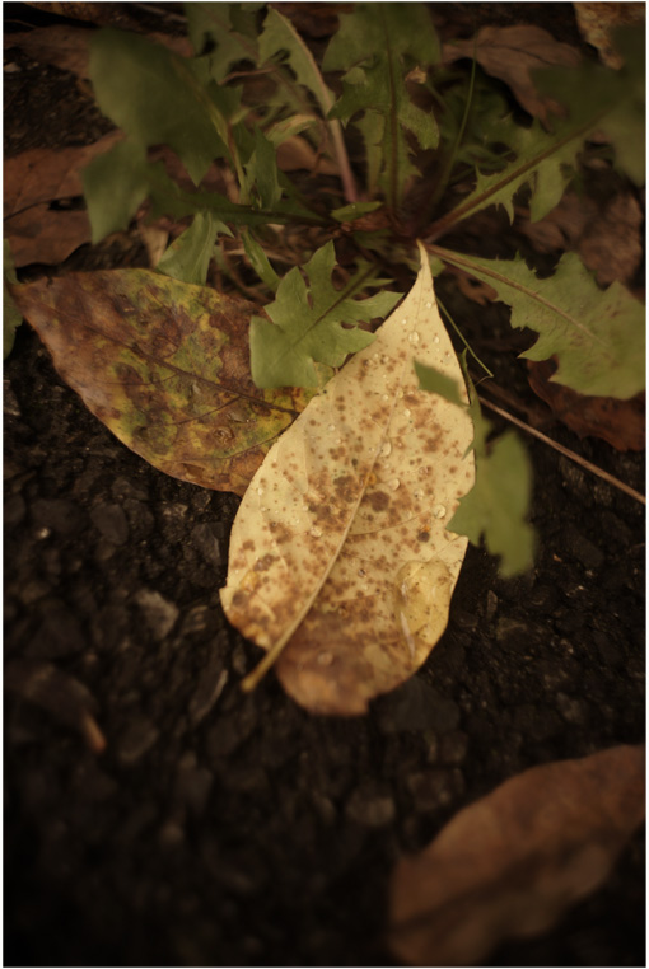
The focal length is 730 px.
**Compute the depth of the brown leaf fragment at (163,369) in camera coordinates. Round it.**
I'd estimate 14 centimetres.

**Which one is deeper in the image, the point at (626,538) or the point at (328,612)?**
The point at (626,538).

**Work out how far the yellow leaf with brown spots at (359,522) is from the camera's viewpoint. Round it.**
About 13 centimetres from the camera.

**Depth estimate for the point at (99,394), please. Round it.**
Roughly 14 centimetres from the viewpoint.

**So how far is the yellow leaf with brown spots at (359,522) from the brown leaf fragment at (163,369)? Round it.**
Best guess: 5 centimetres.

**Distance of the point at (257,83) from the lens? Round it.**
Maybe 18 centimetres.

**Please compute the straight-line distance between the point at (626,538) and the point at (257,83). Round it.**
Somewhere around 14 centimetres.

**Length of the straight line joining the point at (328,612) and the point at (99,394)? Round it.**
Roughly 6 centimetres in a straight line.

